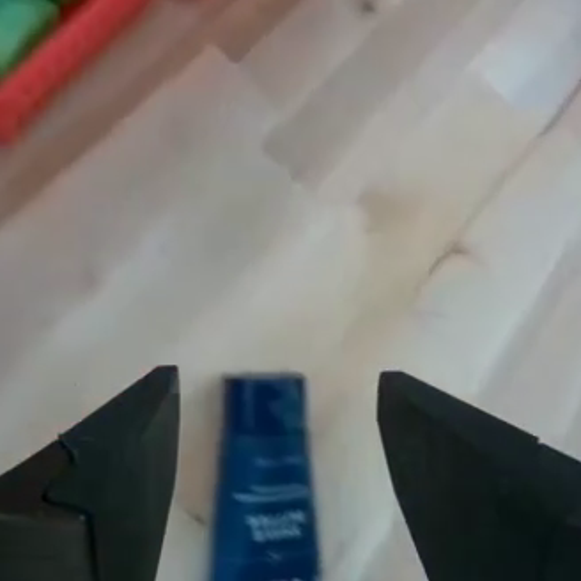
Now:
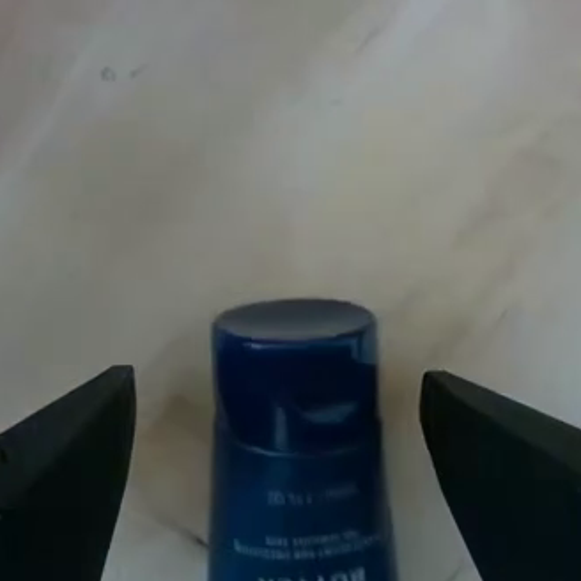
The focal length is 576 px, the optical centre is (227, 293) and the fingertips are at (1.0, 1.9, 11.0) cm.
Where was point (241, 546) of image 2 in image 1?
[236, 494]
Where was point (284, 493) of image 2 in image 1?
[262, 459]
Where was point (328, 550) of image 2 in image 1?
[285, 495]
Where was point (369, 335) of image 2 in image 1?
[303, 384]
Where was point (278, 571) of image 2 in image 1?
[257, 509]
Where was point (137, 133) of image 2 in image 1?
[176, 280]
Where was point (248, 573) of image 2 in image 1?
[240, 511]
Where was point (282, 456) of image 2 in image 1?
[262, 438]
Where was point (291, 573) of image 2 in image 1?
[264, 510]
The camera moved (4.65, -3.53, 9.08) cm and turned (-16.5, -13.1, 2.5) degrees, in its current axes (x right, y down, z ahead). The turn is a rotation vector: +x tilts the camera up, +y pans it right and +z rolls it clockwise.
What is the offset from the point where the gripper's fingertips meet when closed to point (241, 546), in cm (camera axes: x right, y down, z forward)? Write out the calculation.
Same point in image 1: (236, 494)
Lens distortion: small
With the camera's turn undone = (236, 494) rotated by (16.5, 13.1, -2.5) degrees = (372, 320)
Parallax in y = 320 − 546 = -226 px
Pixels from centre = 320 − 293 = 27 px
Depth = (focal length × move down − pixels from centre × move ahead) / parallax = (576 × (-3.53) − 27 × 9.08) / (-226) = (-2033.28 − 245.16) / (-226) = -2278.44 / (-226) = 10.1 cm
Right of the camera = (x − centre x) × depth / focal length = (241 − 227) × 10.1 / 576 = 0.2 cm
Down from the camera = (y − centre y) × depth / focal length = (546 − 293) × 10.1 / 576 = 4.4 cm
Offset = (right, down, depth) − fingertips = (0.2, 4.4, 10.1) − (1.0, 1.9, 11.0) = (-0.8, 2.5, -0.9) cm
Is that point where the fingertips would close? no
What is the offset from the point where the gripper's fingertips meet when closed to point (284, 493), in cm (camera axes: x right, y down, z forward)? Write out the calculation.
Same point in image 1: (262, 459)
Lens distortion: small
With the camera's turn undone = (262, 459) rotated by (16.5, 13.1, -2.5) degrees = (399, 287)
Parallax in y = 287 − 493 = -206 px
Pixels from centre = 287 − 293 = -6 px
Depth = (focal length × move down − pixels from centre × move ahead) / parallax = (576 × (-3.53) − (-6) × 9.08) / (-206) = (-2033.28 − (-54.48)) / (-206) = -1978.8 / (-206) = 9.6 cm
Right of the camera = (x − centre x) × depth / focal length = (284 − 227) × 9.6 / 576 = 0.9 cm
Down from the camera = (y − centre y) × depth / focal length = (493 − 293) × 9.6 / 576 = 3.3 cm
Offset = (right, down, depth) − fingertips = (0.9, 3.3, 9.6) − (1.0, 1.9, 11.0) = (-0.1, 1.4, -1.4) cm
Is that point where the fingertips would close? yes
